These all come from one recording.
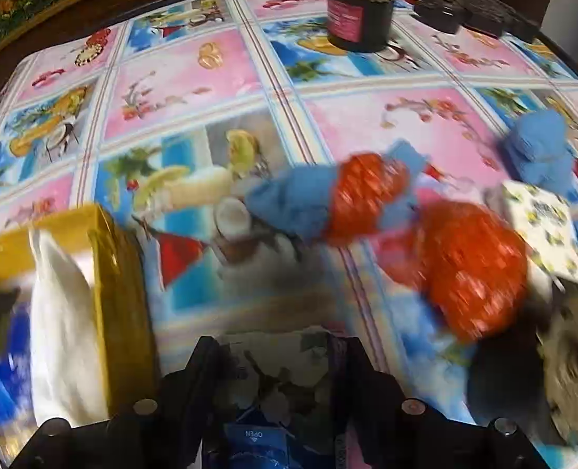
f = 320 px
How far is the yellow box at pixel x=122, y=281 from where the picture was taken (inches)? 5.0 in
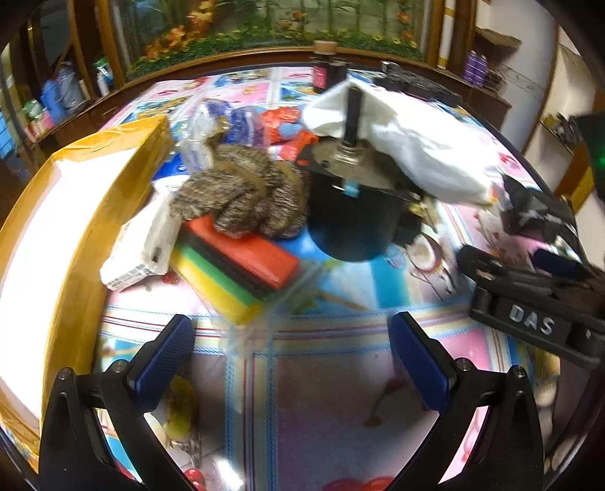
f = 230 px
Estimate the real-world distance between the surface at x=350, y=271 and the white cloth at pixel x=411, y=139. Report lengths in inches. 3.3 in
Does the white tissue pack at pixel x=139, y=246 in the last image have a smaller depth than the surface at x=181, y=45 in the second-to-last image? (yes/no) Yes
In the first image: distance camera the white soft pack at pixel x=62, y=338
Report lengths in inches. 3.4 in
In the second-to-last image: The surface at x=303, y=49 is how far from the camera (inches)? 9.8 in
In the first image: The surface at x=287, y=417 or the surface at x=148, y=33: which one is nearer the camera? The surface at x=287, y=417
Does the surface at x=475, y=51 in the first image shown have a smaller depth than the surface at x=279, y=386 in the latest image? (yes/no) No
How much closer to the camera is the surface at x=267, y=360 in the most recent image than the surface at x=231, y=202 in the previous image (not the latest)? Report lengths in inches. 2.7 in
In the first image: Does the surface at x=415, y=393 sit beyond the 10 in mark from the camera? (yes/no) No
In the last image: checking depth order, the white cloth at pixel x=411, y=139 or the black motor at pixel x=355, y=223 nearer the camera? The white cloth
